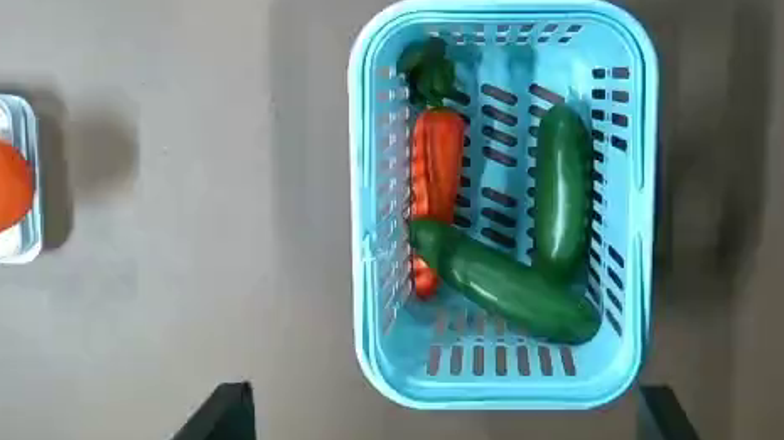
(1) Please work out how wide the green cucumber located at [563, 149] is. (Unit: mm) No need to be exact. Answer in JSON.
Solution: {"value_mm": 43}
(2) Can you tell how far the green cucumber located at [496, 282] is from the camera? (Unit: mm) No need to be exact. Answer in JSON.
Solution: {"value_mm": 508}
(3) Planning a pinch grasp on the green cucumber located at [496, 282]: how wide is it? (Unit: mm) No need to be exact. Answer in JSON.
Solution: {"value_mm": 43}
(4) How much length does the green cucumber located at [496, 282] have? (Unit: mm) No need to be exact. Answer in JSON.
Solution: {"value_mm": 165}
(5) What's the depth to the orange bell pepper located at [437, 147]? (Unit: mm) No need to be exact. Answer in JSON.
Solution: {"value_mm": 536}
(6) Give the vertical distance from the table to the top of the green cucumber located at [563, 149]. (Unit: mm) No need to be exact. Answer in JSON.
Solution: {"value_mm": 46}
